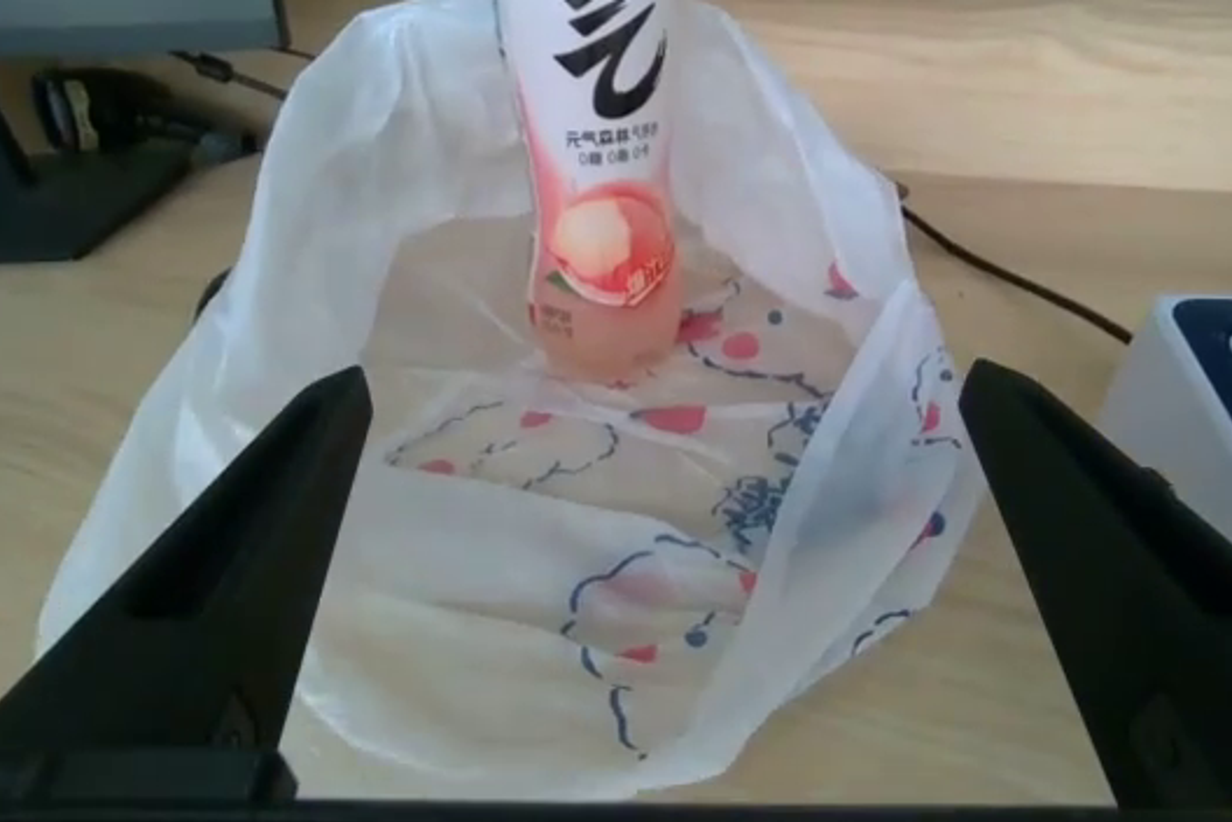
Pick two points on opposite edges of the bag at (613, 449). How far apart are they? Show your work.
Actual size ≈ 24.1 cm
Endpoints: (237, 267), (928, 602)
Apparent size = √((928 - 237)² + (602 - 267)²) = 768 px
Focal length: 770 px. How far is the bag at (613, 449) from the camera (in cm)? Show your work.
Distance from the camera = focal length · actual size / apparent size = 770 · 24.1 / 768 = 24.2 cm
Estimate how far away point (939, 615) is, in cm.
22.9
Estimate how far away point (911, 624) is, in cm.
22.6
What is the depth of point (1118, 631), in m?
0.084
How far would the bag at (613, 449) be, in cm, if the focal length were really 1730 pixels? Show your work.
Distance from the camera = focal length · actual size / apparent size = 1730 · 24.1 / 768 = 54.3 cm
